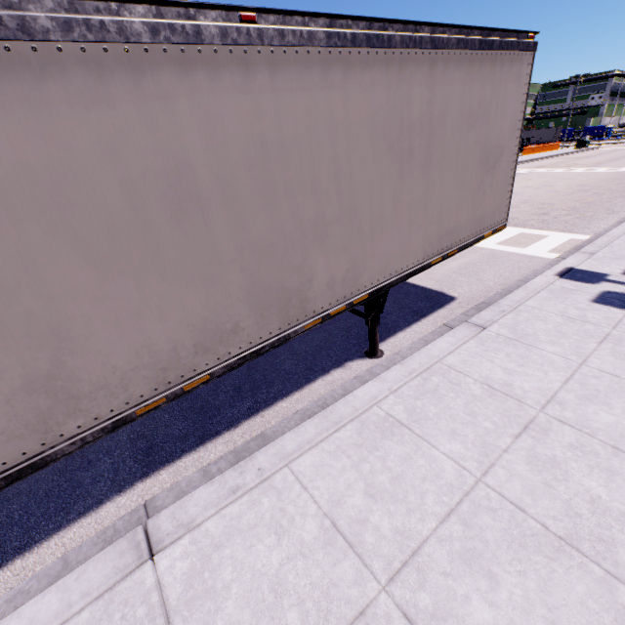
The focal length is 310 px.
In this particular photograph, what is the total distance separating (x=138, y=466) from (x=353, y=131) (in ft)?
14.2

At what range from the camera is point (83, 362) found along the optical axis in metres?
2.39

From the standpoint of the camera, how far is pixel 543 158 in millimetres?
38750

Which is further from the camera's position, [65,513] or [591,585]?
[65,513]

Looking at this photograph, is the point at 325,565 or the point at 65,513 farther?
the point at 65,513

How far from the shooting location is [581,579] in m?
2.12

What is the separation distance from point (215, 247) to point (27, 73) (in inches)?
57.1

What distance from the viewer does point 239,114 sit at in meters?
2.50

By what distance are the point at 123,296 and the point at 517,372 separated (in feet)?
14.7

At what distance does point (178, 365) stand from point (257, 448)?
1387mm

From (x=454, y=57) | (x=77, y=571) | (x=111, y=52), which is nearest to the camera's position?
(x=111, y=52)

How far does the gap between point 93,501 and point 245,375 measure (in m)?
2.26

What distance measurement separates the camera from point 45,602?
7.50 ft

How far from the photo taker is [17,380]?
7.16 feet

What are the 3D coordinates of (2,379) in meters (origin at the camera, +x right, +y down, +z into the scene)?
(-2.12, 0.46, 2.13)

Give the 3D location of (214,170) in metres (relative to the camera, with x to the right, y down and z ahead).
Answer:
(-0.79, -1.14, 2.52)

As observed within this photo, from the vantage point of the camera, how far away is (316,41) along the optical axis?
2.66 m

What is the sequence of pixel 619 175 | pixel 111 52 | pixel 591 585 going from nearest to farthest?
pixel 111 52
pixel 591 585
pixel 619 175

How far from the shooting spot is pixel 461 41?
3.67m

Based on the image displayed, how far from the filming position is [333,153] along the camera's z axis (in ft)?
10.3

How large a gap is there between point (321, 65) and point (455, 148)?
2394mm

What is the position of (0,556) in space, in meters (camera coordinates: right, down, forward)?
(-2.90, 2.27, 2.91)

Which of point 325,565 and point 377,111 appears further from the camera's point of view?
point 377,111
